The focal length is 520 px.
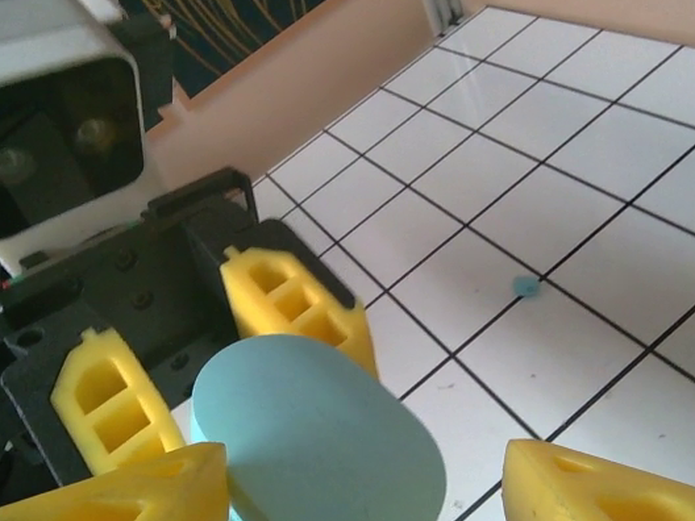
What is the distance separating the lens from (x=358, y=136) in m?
0.679

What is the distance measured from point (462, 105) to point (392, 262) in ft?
0.781

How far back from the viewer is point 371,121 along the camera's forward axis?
2.250 feet

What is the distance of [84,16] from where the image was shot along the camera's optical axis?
108mm

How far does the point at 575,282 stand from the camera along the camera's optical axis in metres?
0.411

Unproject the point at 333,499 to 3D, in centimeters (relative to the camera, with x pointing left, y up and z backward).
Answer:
(0.2, -4.3, -9.1)

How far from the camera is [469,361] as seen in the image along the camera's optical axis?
1.336ft

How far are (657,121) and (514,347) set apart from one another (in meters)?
0.267

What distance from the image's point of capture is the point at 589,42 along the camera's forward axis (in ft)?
1.970

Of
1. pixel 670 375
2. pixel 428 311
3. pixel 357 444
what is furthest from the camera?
pixel 428 311

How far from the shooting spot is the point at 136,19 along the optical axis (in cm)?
12.4

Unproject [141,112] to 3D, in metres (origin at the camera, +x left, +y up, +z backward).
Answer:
(0.047, 0.034, -0.120)

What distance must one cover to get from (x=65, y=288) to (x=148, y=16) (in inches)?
2.89

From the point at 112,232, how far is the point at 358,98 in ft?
2.119

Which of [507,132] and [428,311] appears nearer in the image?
[428,311]

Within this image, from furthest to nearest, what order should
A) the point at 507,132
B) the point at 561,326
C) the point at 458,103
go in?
1. the point at 458,103
2. the point at 507,132
3. the point at 561,326

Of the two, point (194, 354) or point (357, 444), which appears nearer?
point (357, 444)

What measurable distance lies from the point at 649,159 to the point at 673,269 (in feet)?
0.406

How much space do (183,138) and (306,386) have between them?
0.668 meters

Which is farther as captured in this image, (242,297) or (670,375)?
(670,375)

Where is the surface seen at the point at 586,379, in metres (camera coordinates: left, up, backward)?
(-0.168, -0.084, -0.359)

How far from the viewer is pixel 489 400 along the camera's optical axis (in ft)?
1.246

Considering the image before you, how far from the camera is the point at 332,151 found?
2.230 feet
